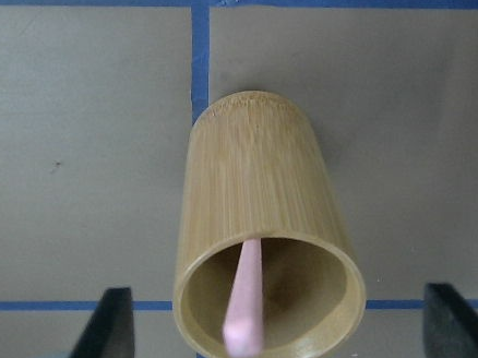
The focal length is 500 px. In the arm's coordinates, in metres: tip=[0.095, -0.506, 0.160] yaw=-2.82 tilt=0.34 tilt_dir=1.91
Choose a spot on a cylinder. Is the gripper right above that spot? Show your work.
Cylinder: pixel (255, 176)
Going straight down, the gripper lands at: (265, 199)
Gap right in the image ≈ -0.003 m
Gap up in the image ≈ 0.000 m
Image right, in the arm's axes = (cos(yaw), sin(yaw)) = (cos(-2.82), sin(-2.82)) = (-0.949, -0.316)
Image up, in the arm's axes = (-sin(yaw), cos(yaw)) = (0.316, -0.949)
Move = gap right × image right + gap up × image up = -0.003 × (-0.949, -0.316) + 0.000 × (0.316, -0.949) = (0.003, 0.001) m
New position = tip + move = (0.095, -0.506) + (0.003, 0.001) = (0.098, -0.505) m
Length of the move = √(0.003² + 0.001²) = 0.003 m
Lined up (within 0.02 m)? 0.003 < 0.02, so yes
